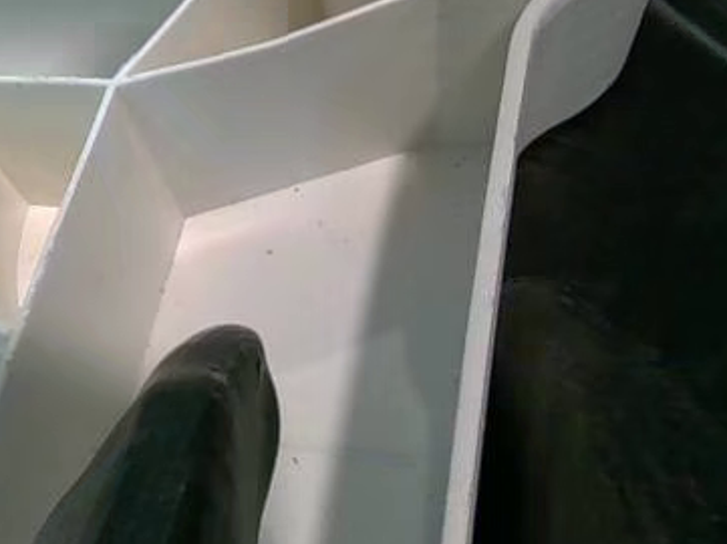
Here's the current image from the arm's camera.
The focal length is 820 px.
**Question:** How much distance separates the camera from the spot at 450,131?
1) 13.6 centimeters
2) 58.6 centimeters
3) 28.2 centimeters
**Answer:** 1

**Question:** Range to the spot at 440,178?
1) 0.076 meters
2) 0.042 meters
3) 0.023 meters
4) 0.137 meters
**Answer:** 4

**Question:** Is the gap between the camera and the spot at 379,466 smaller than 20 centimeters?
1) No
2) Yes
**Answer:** 2

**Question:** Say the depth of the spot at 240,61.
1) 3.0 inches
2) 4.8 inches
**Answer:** 2

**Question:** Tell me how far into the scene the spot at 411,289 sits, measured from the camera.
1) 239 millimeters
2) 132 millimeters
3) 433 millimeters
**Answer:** 2

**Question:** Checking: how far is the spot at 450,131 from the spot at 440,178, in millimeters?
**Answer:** 8 millimeters

